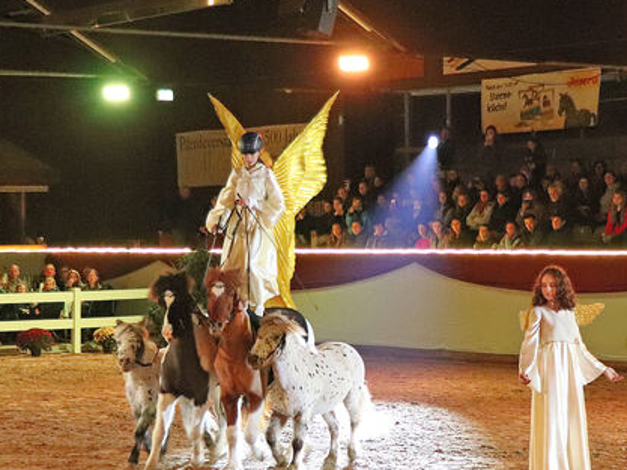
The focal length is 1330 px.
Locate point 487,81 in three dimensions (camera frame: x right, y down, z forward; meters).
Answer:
(3.16, -2.78, 24.18)

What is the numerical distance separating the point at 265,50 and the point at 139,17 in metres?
3.76

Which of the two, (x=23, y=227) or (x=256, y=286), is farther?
(x=23, y=227)

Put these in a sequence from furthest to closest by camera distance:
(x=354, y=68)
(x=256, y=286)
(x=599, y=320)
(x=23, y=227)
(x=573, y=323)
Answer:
(x=23, y=227), (x=354, y=68), (x=599, y=320), (x=256, y=286), (x=573, y=323)

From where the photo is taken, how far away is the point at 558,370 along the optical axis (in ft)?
30.3

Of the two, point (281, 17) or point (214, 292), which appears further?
point (281, 17)

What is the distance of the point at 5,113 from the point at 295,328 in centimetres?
2084

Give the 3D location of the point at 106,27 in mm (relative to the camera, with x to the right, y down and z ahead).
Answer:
(-3465, -3465, 22197)

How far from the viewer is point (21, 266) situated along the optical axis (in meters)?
24.0

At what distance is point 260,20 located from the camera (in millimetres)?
23887

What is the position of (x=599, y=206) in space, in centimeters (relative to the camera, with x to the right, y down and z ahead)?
(417, -42, 1947)

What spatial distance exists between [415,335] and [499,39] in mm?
4706

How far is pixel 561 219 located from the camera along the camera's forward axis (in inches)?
740

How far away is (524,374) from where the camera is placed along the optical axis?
9231mm

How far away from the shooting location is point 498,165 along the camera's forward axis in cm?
2275

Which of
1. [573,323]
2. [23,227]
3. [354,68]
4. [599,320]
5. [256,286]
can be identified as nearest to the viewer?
[573,323]

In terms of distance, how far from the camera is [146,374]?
10802mm

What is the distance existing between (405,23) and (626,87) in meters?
4.31

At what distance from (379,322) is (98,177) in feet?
38.5

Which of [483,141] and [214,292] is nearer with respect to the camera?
[214,292]

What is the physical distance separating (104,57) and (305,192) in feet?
53.2

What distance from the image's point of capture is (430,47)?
20.7 m

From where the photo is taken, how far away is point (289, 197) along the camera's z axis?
12.0 meters
